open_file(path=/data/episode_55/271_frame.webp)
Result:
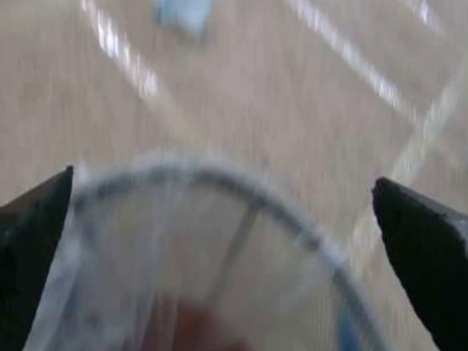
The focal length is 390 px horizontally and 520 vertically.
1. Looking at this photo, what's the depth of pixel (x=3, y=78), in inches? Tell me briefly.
Roughly 21.8 inches from the viewpoint.
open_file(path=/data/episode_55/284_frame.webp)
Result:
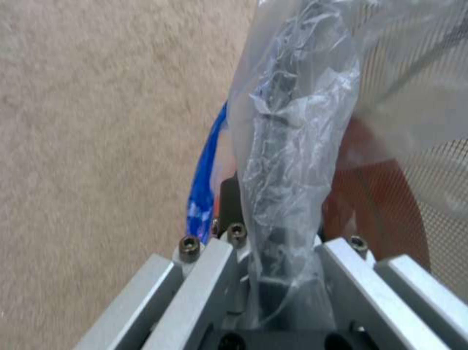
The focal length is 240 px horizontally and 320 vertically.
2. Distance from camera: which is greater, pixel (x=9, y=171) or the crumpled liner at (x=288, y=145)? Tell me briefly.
The more distant is pixel (x=9, y=171).
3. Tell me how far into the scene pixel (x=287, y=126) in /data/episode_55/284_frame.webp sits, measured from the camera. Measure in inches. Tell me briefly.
It's about 3.8 inches away.
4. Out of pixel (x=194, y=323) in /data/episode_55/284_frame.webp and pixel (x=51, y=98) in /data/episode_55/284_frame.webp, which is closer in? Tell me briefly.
I'd say pixel (x=194, y=323) in /data/episode_55/284_frame.webp.
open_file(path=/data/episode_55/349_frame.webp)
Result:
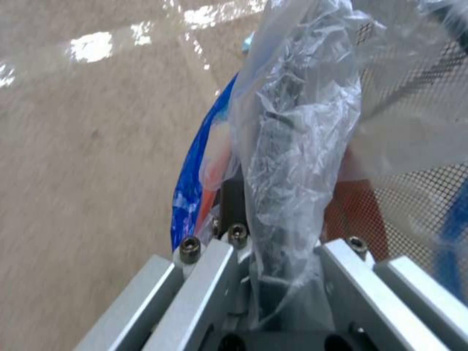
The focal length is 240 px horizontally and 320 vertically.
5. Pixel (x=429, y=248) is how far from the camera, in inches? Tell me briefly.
8.0 inches or so.
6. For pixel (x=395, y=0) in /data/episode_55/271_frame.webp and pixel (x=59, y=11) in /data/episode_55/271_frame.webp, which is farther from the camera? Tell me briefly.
My answer is pixel (x=395, y=0) in /data/episode_55/271_frame.webp.
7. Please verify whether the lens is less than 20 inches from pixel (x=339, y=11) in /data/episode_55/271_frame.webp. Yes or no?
No.
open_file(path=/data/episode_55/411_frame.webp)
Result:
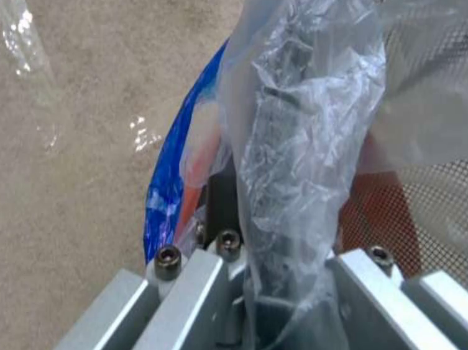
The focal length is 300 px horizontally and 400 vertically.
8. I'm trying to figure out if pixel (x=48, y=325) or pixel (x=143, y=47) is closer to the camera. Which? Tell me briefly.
Pixel (x=48, y=325).
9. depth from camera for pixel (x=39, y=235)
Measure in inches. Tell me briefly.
That's 14.4 inches.
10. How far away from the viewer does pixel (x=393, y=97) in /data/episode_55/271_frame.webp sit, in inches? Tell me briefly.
39.0 inches or so.
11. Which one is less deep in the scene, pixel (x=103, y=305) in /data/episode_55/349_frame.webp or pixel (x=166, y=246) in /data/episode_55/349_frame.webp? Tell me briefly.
Pixel (x=103, y=305) in /data/episode_55/349_frame.webp is the nearer one.
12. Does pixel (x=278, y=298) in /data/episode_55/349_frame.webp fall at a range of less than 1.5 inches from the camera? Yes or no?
No.
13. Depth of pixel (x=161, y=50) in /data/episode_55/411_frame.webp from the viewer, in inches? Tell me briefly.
Close to 19.7 inches.
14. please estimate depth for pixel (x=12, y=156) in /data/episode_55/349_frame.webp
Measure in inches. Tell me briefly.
14.4 inches.
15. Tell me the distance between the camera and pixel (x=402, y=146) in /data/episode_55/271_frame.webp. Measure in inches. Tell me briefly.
Close to 35.3 inches.
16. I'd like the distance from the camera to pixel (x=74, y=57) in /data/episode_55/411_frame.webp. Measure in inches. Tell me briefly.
Depth: 17.4 inches.
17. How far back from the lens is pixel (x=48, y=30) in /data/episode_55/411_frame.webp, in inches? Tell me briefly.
It's 17.2 inches away.
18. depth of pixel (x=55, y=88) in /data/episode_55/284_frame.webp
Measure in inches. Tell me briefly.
Somewhere near 11.7 inches.
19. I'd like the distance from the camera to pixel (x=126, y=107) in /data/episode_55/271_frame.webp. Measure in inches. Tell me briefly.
I'd estimate 24.5 inches.
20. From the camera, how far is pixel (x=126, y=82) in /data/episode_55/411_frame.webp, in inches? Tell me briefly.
I'd estimate 18.2 inches.
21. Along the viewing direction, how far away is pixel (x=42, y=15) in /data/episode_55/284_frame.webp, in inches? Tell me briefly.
That's 12.6 inches.
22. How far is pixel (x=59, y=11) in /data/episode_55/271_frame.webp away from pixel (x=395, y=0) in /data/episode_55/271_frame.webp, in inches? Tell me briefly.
It's about 42.2 inches.
